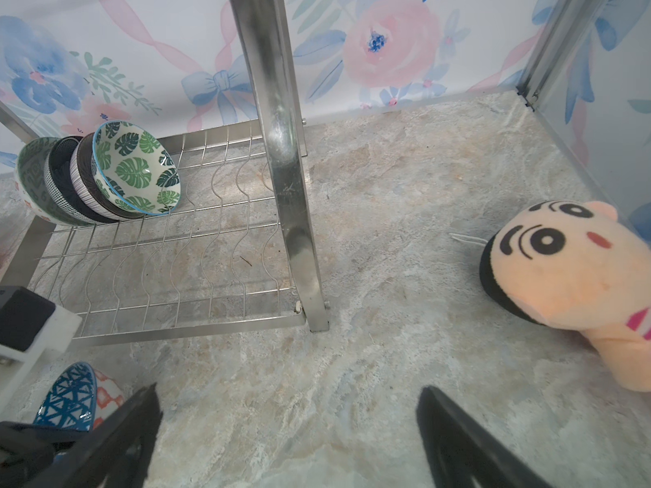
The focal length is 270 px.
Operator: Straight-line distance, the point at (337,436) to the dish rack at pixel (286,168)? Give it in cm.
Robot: ~23.1 cm
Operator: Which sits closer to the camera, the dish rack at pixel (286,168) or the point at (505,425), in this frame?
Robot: Going with the dish rack at pixel (286,168).
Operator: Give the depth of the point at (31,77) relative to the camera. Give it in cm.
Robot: I'd estimate 39.2 cm.
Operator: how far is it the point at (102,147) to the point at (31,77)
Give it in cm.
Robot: Close to 26.8 cm.
